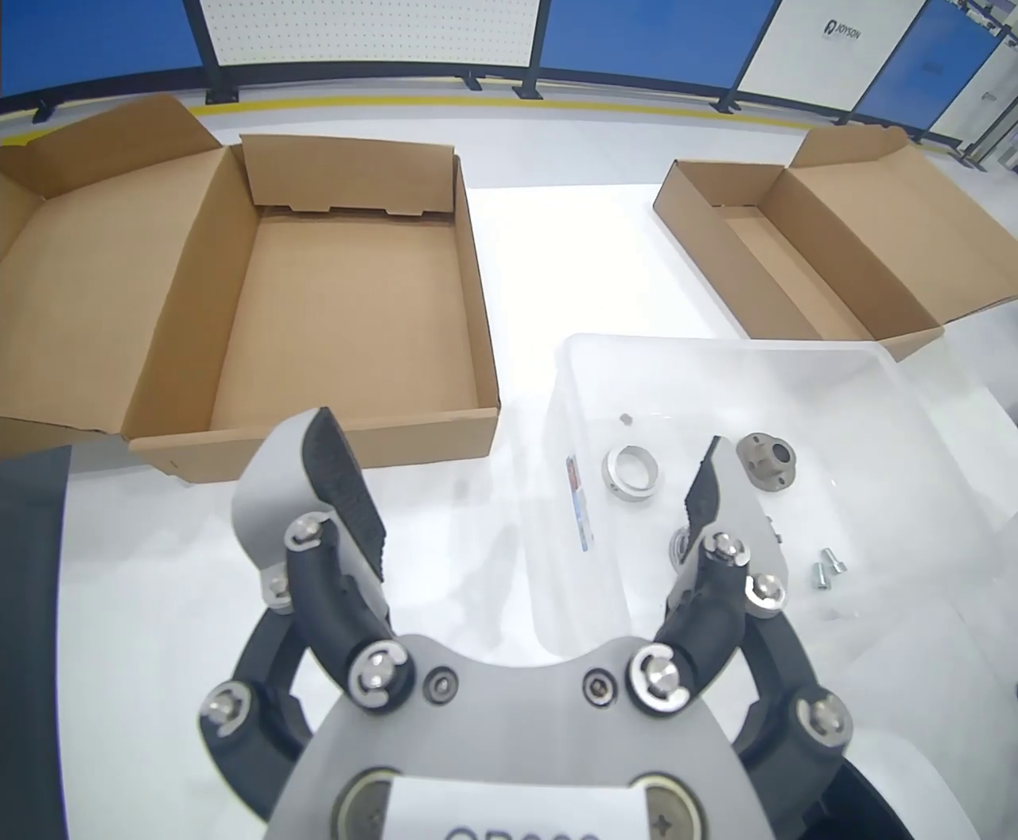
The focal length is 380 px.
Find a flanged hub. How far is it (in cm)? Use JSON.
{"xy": [766, 453], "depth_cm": 32.2}
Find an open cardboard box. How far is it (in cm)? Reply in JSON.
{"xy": [350, 311], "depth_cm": 35.6}
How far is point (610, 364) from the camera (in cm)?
28.3
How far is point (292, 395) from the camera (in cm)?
30.8
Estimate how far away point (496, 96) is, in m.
1.648
